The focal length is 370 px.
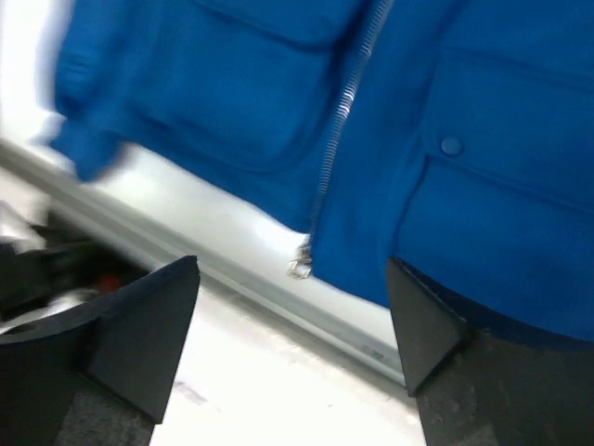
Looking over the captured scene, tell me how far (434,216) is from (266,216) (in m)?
0.15

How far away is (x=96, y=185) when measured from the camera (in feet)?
1.45

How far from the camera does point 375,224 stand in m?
0.30

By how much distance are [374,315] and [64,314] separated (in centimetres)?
27.7

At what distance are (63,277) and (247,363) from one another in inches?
8.92

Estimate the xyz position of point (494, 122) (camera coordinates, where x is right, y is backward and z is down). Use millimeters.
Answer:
(127, -243, -66)

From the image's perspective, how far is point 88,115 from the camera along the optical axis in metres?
0.39

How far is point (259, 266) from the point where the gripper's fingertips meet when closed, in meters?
0.22

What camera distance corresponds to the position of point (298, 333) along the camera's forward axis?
0.36 m

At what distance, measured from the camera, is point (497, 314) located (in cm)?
8.8

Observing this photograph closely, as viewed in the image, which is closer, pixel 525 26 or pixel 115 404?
pixel 115 404

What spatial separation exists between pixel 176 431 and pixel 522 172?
0.49m

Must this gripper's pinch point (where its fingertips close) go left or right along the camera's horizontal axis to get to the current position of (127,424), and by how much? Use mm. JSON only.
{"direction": "left", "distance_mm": 38}

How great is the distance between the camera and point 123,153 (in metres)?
0.41

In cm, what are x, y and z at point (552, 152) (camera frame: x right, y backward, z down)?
(15.8, -23.0, -4.3)

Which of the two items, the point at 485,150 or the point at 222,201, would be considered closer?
the point at 485,150

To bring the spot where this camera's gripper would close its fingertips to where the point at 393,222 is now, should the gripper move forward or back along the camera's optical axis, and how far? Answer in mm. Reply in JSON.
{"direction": "forward", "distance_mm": 143}

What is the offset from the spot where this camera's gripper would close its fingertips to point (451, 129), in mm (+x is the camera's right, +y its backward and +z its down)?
(109, -107, -83)

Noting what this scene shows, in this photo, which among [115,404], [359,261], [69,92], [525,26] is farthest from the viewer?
[69,92]

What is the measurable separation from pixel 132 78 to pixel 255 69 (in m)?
0.14

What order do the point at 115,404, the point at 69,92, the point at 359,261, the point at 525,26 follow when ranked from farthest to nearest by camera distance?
1. the point at 69,92
2. the point at 359,261
3. the point at 525,26
4. the point at 115,404

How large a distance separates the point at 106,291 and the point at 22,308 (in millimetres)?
106

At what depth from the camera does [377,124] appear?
0.901ft

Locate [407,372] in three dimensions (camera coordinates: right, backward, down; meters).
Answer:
(0.033, -0.116, 0.048)

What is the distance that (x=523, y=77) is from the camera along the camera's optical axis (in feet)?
0.76

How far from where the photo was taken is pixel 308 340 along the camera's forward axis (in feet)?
1.18
